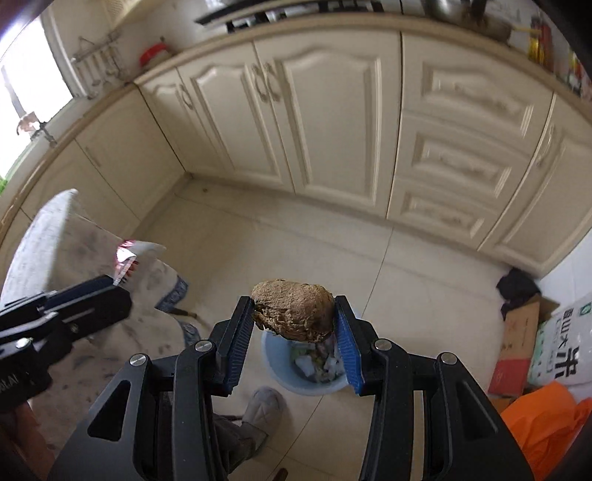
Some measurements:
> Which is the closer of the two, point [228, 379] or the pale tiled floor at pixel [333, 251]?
Point [228, 379]
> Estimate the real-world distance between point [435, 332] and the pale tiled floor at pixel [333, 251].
50.8 centimetres
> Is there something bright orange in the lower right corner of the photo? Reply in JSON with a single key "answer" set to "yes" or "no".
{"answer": "yes"}
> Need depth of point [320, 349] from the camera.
65.5 centimetres
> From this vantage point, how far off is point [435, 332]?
63.7 centimetres
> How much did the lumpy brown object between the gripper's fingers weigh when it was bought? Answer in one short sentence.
I can't tell its weight at purchase from the photo.
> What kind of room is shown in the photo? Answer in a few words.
A home kitchen
